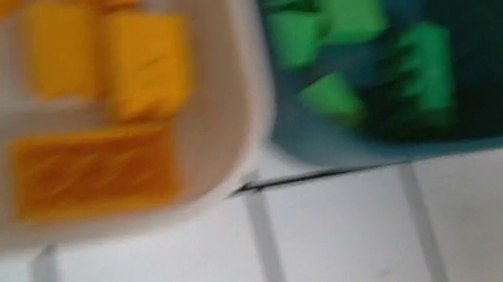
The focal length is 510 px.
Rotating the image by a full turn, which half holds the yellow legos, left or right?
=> left
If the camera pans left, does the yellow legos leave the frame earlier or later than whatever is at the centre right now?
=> later
